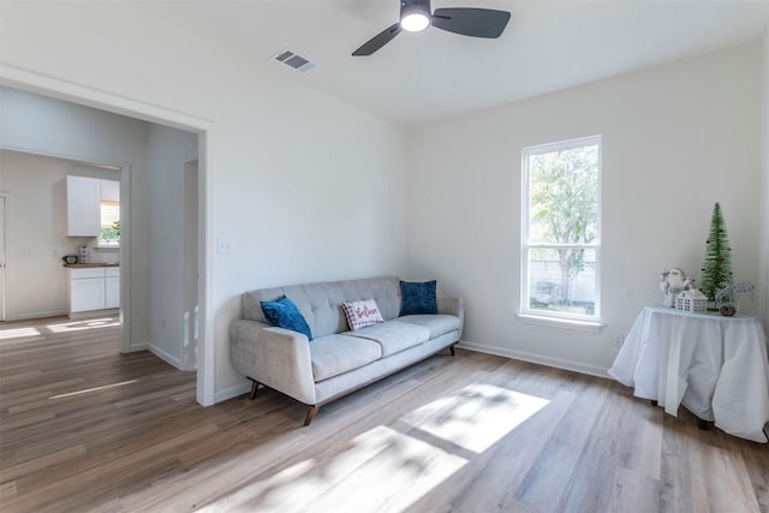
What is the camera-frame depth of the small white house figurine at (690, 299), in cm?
265.6
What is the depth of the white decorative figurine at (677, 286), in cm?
284.8
